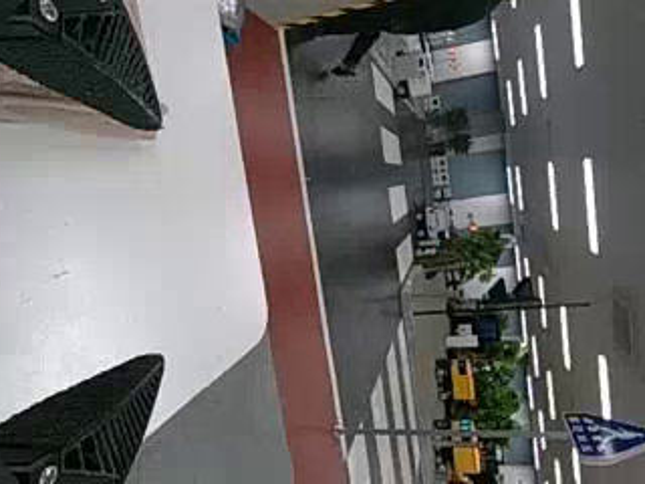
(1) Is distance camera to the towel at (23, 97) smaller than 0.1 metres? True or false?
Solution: False.
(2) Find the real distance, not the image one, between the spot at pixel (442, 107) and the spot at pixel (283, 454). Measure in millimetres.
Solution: Around 9180 millimetres.
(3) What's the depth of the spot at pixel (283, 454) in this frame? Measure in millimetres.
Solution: Around 2413 millimetres.
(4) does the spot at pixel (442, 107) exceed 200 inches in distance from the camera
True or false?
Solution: True.
